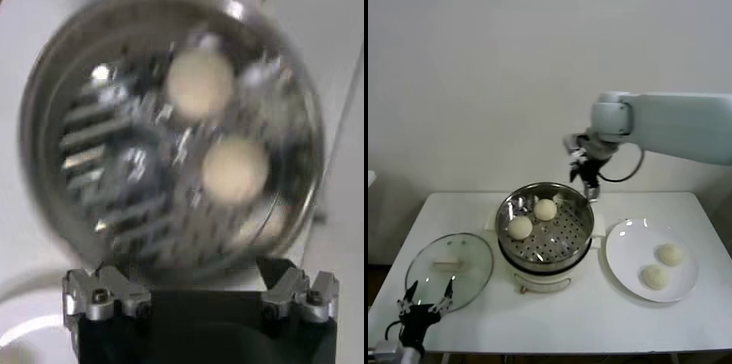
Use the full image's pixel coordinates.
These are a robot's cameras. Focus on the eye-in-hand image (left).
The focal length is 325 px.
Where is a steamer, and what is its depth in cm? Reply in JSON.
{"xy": [88, 149], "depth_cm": 35.9}
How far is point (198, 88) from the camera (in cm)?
36.2
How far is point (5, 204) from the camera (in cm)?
45.9
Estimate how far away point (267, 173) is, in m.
0.36
